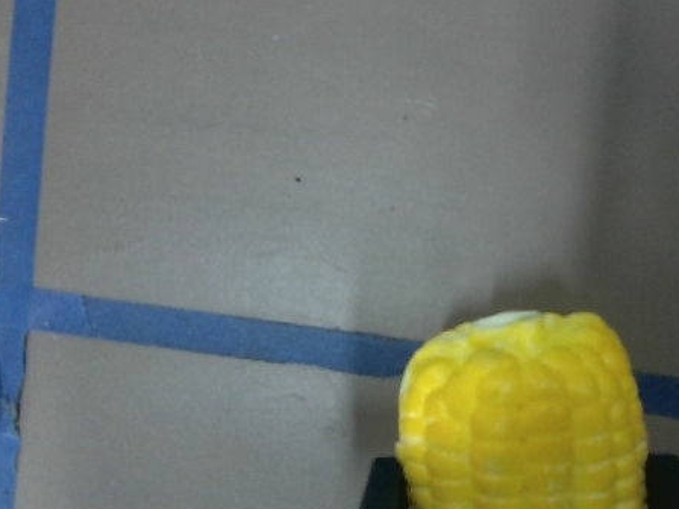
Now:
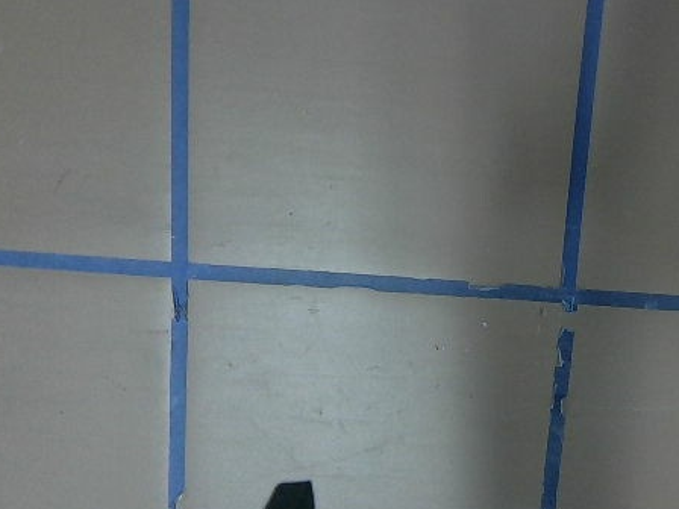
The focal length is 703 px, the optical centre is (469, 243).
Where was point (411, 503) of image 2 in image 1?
out of view
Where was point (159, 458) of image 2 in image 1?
out of view
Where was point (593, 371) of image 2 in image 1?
out of view
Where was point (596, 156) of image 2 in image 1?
out of view
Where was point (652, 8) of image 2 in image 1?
out of view
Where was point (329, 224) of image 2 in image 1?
[393, 215]
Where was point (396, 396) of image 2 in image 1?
out of view
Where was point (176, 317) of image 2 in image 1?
out of view
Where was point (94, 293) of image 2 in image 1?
out of view
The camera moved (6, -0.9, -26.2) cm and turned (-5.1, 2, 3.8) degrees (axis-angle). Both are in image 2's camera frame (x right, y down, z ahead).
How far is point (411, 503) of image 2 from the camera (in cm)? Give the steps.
Same point in image 1: out of view, so can't triangulate
Depth by eye ≈ 45.8 cm
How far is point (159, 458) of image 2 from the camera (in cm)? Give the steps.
Same point in image 1: out of view, so can't triangulate
Depth by eye ≈ 44.7 cm
